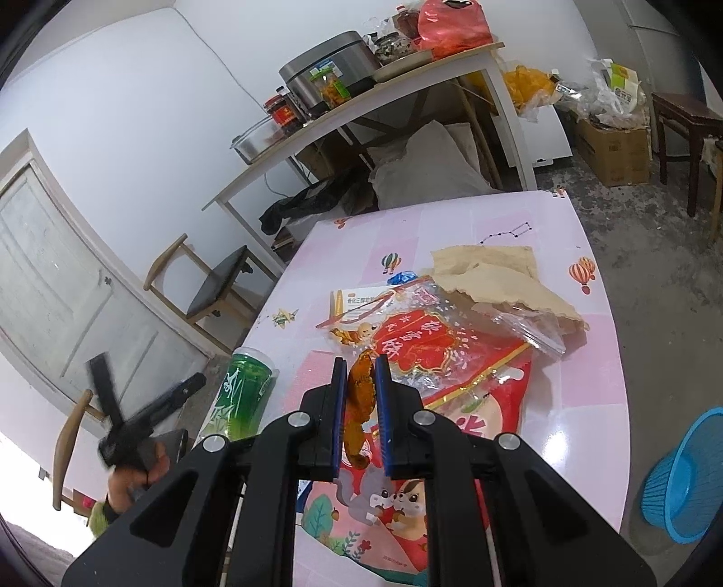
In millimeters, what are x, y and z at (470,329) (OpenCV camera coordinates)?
(83, 23, 196)

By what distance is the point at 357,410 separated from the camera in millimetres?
115

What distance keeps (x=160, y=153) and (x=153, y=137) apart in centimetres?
14.7

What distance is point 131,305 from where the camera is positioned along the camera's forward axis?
4.188ft

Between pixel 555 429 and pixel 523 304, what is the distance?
11.7 centimetres

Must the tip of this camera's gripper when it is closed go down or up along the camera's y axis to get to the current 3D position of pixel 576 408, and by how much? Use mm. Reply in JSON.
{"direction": "down", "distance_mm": 57}

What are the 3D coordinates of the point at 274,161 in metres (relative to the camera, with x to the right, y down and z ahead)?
(-0.273, -0.447, 0.795)

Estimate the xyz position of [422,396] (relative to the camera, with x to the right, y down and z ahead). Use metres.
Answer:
(0.044, 0.067, 0.180)

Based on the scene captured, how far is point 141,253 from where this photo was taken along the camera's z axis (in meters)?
1.17

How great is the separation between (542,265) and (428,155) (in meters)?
1.00

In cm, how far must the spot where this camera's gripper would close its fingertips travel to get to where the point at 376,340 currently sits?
10.5

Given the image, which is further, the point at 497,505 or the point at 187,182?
the point at 187,182

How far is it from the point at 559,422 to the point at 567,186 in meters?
1.29

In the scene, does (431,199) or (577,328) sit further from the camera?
(431,199)

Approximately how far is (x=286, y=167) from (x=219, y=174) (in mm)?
544

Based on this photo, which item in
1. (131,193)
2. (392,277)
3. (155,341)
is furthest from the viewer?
(155,341)

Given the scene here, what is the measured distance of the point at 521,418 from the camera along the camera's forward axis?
0.20m

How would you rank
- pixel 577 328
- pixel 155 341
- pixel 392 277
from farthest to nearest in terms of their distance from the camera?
pixel 155 341, pixel 392 277, pixel 577 328

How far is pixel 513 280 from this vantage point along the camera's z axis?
0.20m

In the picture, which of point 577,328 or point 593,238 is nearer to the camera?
point 577,328

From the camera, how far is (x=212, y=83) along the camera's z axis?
1.47 metres

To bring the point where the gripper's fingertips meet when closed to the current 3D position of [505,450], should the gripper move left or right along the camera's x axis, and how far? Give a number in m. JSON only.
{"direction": "right", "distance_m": 0.038}

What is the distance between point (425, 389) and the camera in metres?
0.18

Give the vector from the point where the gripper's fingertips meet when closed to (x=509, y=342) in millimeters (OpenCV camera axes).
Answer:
(104, -7, 42)

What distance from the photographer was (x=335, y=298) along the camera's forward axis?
37.5cm

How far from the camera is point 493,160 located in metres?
1.18

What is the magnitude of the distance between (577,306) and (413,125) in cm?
145.6
